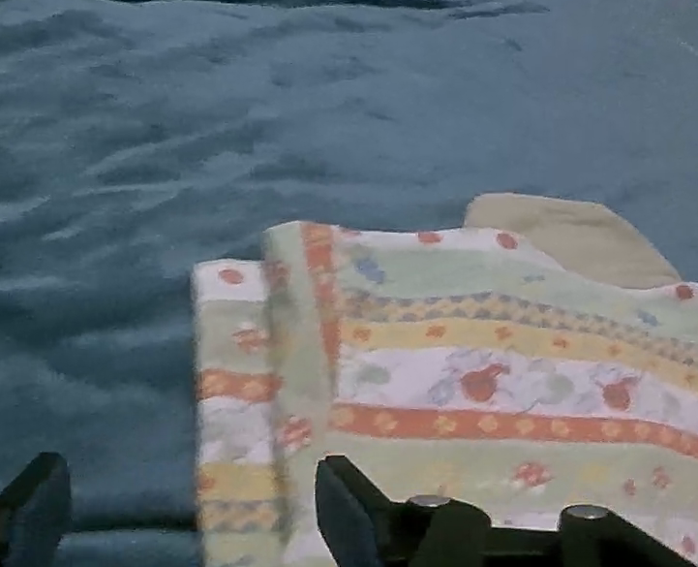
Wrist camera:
Estimate the distance between the camera and the beige cloth near <568, 235>.
A) 34 centimetres
B) 89 centimetres
C) 55 centimetres
D) 144 centimetres
A

How far is the folded patterned garment near <510, 390> from the beige cloth near <568, 235>?
A) 12 centimetres
B) 25 centimetres
C) 37 centimetres
D) 17 centimetres
A

Is the distance from the camera to the spot at pixel <134, 454> greater than the distance to the spot at pixel <261, 18>?
A) Yes
B) No
B

Quick one: depth of the folded patterned garment near <510, 390>?
A) 17 centimetres
B) 41 centimetres
C) 26 centimetres
C

Now find how far the spot at pixel <261, 18> is from the spot at pixel <369, 256>.
A) 23 centimetres
B) 35 centimetres
A

How far does the spot at pixel <90, 172> lie from the point of view of this shot?
A) 46 centimetres
B) 32 centimetres
B

Tell me how far into the scene the spot at pixel <369, 256> sits, measured from the camera.
A) 15 centimetres
B) 28 centimetres
B

Check whether the distance from the camera to the spot at pixel <562, 466> exceeds 10 centimetres.
A) No
B) Yes
B

